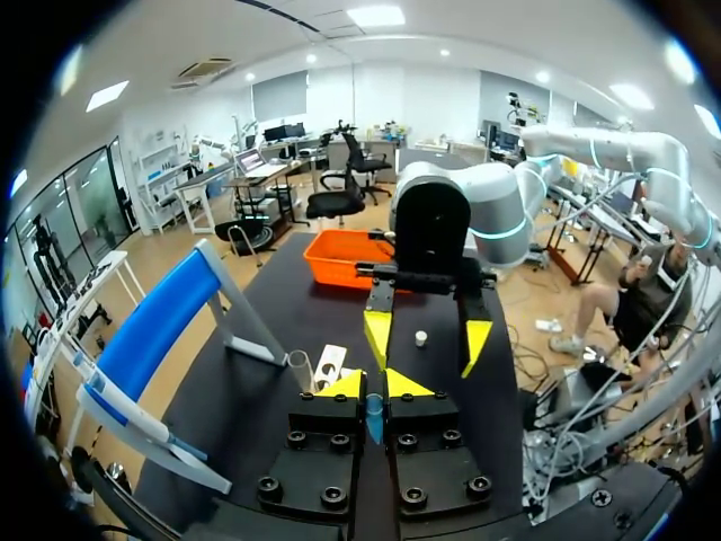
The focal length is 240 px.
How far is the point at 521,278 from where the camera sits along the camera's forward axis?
6.051ft

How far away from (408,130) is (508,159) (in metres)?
2.096

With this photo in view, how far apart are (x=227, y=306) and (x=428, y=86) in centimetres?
504.1

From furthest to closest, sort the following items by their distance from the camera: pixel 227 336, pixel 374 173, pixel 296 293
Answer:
pixel 374 173, pixel 296 293, pixel 227 336

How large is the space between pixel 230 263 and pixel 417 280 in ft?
7.715

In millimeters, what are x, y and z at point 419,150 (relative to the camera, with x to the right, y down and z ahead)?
(550, -1555, 2478)

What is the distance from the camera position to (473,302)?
20.6cm

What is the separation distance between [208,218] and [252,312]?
294.9cm

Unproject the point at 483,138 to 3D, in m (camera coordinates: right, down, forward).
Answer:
(2.309, -3.010, 3.935)

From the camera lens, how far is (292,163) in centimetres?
201.3

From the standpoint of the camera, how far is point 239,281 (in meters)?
1.854

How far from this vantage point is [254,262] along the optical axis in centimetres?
207.7

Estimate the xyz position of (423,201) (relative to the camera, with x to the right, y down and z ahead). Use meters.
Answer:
(0.043, -0.070, 0.195)

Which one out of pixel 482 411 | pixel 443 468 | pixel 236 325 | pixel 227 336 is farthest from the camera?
pixel 236 325

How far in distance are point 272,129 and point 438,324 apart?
613.7 cm

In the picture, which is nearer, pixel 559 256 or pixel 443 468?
pixel 443 468

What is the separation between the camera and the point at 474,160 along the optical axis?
4.113 metres

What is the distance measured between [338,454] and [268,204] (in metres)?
2.766

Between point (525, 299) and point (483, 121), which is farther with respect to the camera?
point (483, 121)

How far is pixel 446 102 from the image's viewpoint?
3.643m

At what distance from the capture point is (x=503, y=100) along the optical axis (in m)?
3.329

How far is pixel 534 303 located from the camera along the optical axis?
5.280 feet
